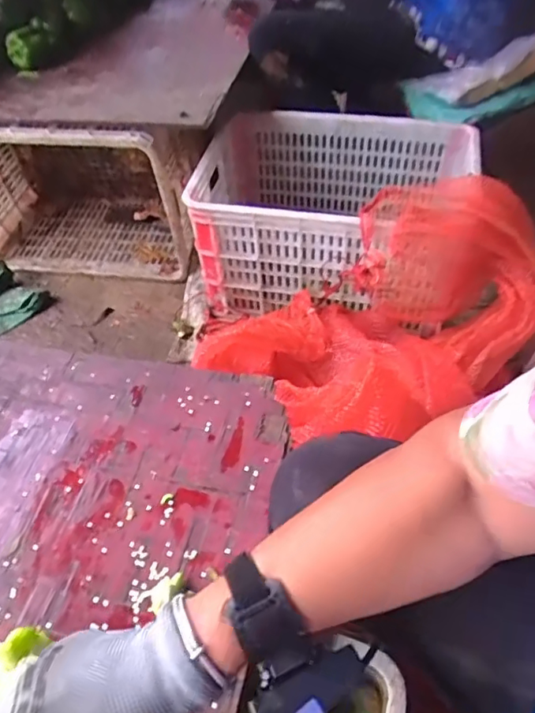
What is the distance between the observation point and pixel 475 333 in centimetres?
88.8

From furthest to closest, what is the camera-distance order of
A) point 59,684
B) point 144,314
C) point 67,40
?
point 67,40, point 144,314, point 59,684

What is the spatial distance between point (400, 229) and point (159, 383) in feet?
1.636

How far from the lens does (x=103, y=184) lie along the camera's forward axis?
1.367 m

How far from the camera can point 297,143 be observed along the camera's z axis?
46.67 inches

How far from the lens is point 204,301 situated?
112.6cm

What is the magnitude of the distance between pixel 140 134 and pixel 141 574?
788 millimetres

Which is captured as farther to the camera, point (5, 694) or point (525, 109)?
point (525, 109)

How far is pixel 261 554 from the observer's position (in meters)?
0.331

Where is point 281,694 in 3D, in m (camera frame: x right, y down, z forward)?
(0.008, 0.191, 0.302)

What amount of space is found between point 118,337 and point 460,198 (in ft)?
2.335

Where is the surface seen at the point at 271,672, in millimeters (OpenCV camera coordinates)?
(3, 183, 310)

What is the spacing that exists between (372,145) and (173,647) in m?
1.111

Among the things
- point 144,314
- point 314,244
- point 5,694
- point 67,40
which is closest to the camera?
point 5,694

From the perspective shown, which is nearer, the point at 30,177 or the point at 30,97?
the point at 30,97

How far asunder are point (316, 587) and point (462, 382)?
60.9 cm

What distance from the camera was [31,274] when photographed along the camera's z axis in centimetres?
124.0

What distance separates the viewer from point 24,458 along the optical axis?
552 millimetres

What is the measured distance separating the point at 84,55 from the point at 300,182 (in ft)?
2.019

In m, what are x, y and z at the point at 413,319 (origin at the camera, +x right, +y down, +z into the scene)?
(0.271, -0.070, 0.992)

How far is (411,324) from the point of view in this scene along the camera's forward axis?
3.339 feet

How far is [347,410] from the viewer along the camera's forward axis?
2.013 ft

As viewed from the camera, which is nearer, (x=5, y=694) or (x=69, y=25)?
(x=5, y=694)
